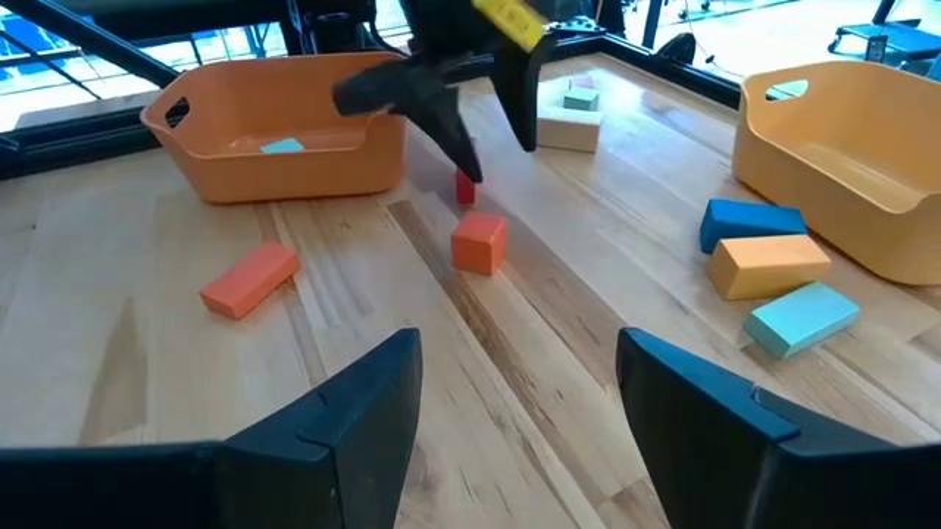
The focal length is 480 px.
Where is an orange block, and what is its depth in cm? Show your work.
Position in the image: (233, 294)
Edge pixels: (213, 309), (291, 250)
Apparent size = √((291 − 213)² + (309 − 250)²) = 98 px
Real size ≈ 6.2 cm
Depth = focal length × real size / apparent size = 480 × 6.2 / 98 = 30.4 cm
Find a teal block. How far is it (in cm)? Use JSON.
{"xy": [580, 100], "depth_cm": 49.0}
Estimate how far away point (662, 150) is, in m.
0.466
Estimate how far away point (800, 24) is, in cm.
346.1
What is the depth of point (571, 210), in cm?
39.3
